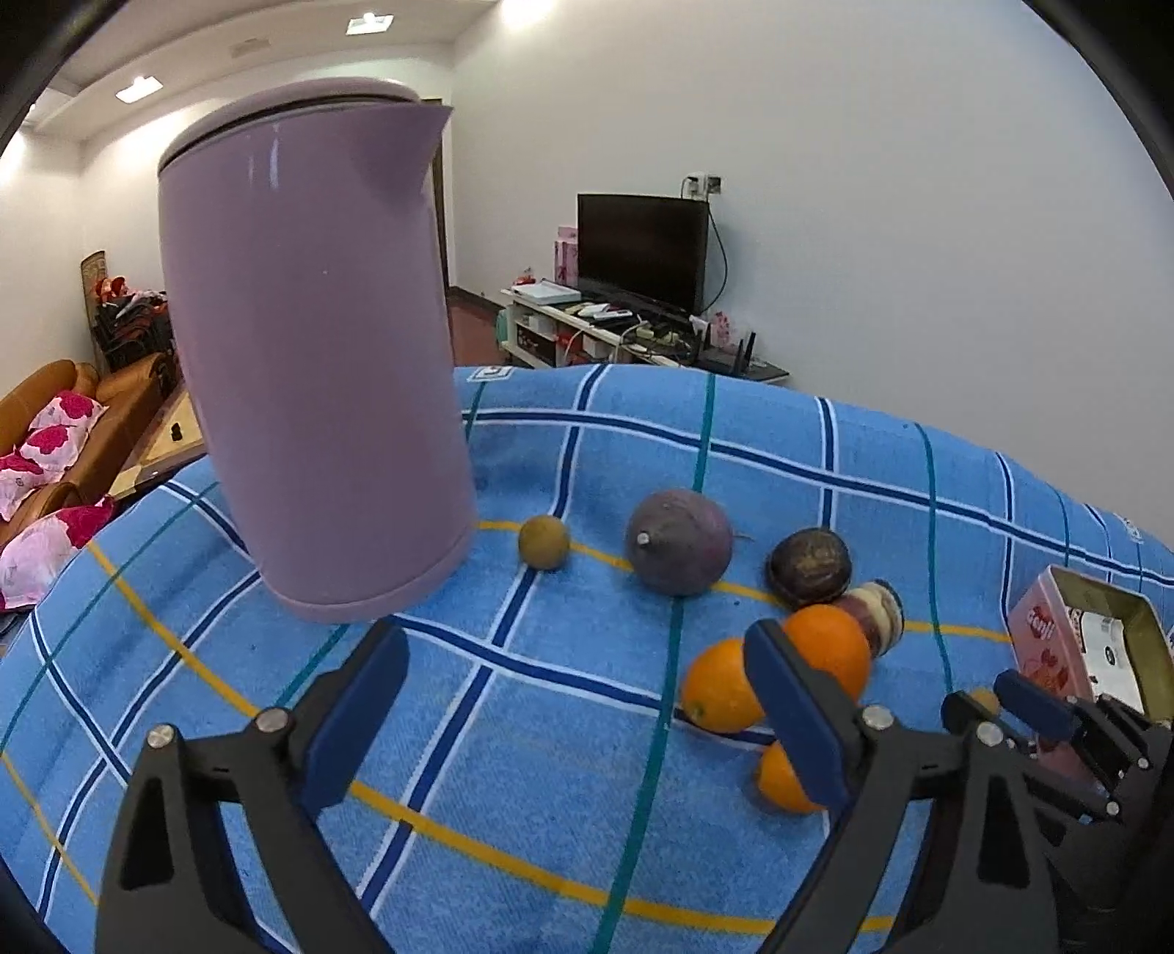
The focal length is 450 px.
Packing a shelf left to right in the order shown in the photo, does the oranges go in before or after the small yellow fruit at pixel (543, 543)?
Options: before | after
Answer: after
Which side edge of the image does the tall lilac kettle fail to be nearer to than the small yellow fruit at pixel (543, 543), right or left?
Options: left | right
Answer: right
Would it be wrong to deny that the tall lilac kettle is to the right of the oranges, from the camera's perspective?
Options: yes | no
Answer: no
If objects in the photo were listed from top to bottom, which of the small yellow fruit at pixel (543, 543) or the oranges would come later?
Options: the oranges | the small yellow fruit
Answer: the oranges
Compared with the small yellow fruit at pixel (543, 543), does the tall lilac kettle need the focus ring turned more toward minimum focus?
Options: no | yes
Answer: yes
